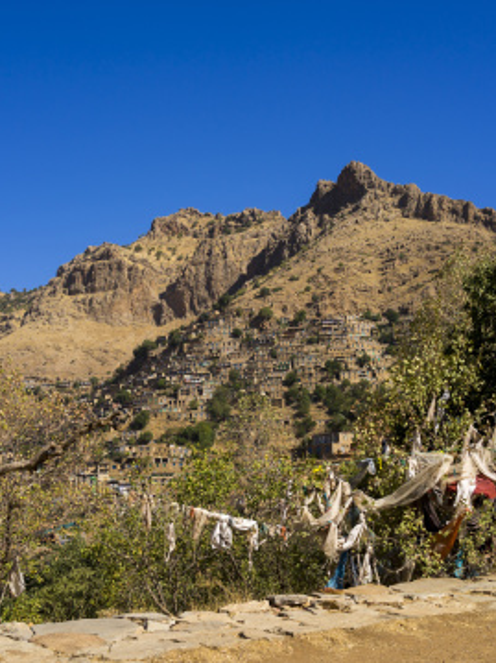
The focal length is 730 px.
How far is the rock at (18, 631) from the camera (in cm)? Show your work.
Edges: (0, 628), (33, 632)
Real size ≈ 39.1 cm
Apparent size = √((33 - 0)² + (632 - 628)²) = 33 px
Depth = focal length · real size / apparent size = 730 · 39.1 / 33 = 864.9 cm
